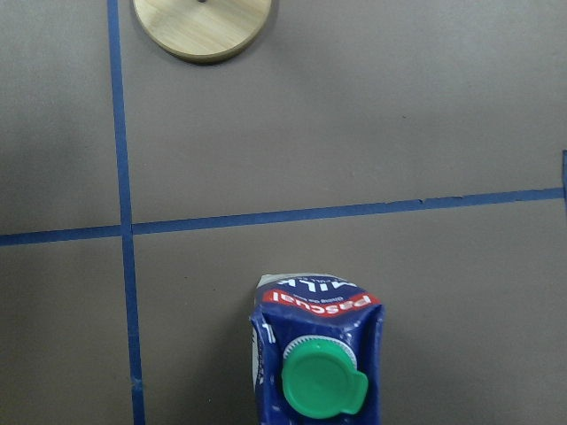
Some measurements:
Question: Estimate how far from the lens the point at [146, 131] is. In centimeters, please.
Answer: 37.4 cm

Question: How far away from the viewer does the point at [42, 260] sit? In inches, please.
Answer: 14.4 in

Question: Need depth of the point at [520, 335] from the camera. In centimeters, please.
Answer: 36.5 cm

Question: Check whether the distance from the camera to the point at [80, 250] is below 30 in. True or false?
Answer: true

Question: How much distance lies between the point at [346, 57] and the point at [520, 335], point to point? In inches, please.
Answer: 11.6 in

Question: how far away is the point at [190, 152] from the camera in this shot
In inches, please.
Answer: 14.7 in

